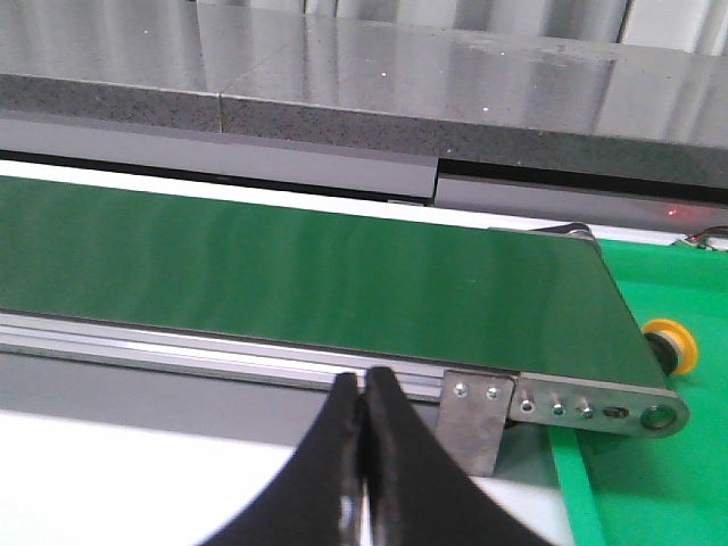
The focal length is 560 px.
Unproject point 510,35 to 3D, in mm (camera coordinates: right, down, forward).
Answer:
(260, -388, 977)

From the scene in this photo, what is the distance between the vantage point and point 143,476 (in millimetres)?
288

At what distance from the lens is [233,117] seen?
0.546 meters

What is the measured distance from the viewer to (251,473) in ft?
0.963

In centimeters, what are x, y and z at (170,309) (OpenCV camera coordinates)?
(-9.9, 2.6, 29.3)

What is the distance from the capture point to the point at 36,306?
0.288 metres

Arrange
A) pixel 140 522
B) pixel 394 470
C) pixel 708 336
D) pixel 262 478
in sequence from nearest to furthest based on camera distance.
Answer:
pixel 394 470, pixel 140 522, pixel 262 478, pixel 708 336

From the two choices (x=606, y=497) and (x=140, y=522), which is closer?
(x=140, y=522)

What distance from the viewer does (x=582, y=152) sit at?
0.531 m

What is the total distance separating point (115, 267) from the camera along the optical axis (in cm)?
32.3

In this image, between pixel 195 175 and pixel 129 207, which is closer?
pixel 129 207

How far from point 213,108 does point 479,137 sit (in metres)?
0.257

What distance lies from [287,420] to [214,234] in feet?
0.423

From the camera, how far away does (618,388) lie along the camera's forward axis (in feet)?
0.868

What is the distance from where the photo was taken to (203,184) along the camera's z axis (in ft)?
1.931

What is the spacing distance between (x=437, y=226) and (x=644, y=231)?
295 millimetres

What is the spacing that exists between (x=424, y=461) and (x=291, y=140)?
0.503m
